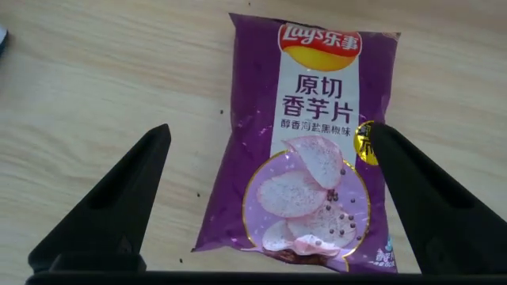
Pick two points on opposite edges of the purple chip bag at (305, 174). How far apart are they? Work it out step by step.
True size ≈ 20.0 cm
Edge pixels: (295, 262), (323, 29)
Size in the image = √((323 - 295)² + (262 - 29)²) = 235 px
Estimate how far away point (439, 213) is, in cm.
7.5
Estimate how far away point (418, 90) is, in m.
0.276
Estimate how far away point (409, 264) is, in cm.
24.7
